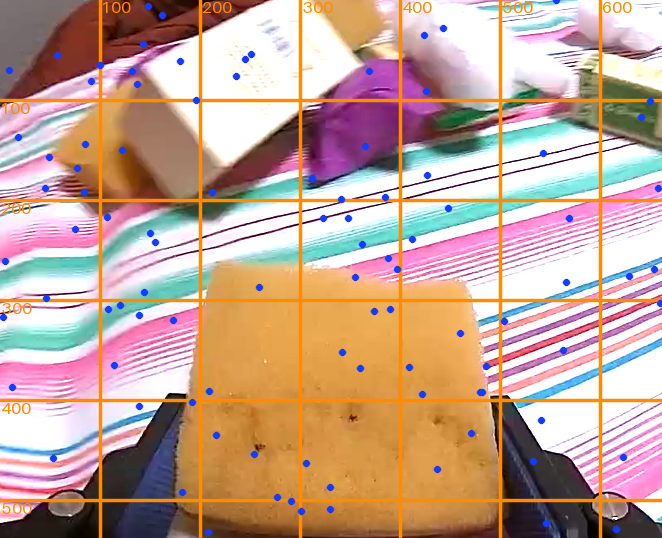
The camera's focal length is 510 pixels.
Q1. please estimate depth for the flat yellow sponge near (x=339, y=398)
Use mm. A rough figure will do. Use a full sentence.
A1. The flat yellow sponge near (x=339, y=398) sits 101 millimetres from the camera.

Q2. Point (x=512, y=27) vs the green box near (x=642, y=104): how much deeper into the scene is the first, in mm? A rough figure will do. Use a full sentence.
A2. Measured from the camera, point (x=512, y=27) sits behind the green box near (x=642, y=104) by 126 millimetres.

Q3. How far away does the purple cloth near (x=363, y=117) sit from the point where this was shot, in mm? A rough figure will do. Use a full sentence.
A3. The camera's distance to the purple cloth near (x=363, y=117) comes out to 201 millimetres.

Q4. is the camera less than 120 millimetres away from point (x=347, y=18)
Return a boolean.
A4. false

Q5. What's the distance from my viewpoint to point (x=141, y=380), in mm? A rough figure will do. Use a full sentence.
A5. The z-distance from the camera to point (x=141, y=380) is 156 millimetres.

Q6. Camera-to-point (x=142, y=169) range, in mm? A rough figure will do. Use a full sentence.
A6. Seen from the camera, point (x=142, y=169) lies at a depth of 230 millimetres.

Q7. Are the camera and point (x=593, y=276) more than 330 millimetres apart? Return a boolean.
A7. false

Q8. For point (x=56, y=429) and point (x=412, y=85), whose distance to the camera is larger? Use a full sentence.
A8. Between point (x=56, y=429) and point (x=412, y=85), the greater distance from the camera belongs to point (x=412, y=85).

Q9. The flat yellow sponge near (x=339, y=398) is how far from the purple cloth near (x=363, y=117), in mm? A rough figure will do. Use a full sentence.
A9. The straight-line distance between the purple cloth near (x=363, y=117) and the flat yellow sponge near (x=339, y=398) is 133 millimetres.

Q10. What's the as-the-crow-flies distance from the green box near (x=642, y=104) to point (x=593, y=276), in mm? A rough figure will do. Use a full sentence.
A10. Measured point to point, the green box near (x=642, y=104) and point (x=593, y=276) are 106 millimetres apart.

